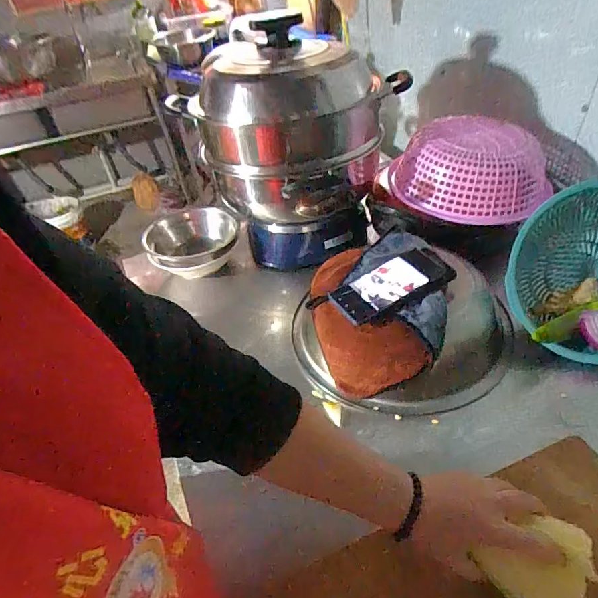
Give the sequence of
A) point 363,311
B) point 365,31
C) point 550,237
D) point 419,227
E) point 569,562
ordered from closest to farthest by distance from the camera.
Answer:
point 569,562 → point 363,311 → point 550,237 → point 419,227 → point 365,31

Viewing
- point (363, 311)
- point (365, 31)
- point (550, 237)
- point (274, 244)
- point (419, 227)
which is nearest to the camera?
point (363, 311)

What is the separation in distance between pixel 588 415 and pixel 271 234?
2.057ft

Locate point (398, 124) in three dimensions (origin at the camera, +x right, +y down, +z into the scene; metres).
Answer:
(0.300, -0.520, 1.279)

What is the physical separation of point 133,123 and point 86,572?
8.999 feet

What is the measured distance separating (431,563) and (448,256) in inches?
17.20

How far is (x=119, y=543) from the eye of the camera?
17.9cm

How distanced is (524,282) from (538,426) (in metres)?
0.278

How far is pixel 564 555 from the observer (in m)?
0.371

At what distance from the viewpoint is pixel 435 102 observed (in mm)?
1175

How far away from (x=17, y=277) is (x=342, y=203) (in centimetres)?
69.7

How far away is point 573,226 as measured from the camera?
0.662 meters

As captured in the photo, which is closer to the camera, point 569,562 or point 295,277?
point 569,562

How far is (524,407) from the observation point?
0.584 meters

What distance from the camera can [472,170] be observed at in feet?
2.353

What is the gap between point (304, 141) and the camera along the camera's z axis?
710mm

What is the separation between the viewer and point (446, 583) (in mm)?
400

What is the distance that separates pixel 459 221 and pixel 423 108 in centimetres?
61.1

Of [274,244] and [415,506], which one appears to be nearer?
[415,506]

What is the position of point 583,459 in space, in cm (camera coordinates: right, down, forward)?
(33.4, 18.8, 46.9)

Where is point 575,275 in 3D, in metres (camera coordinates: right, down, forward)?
(0.469, -0.040, 0.695)

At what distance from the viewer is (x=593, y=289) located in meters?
0.666

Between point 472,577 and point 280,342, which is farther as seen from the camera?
point 280,342
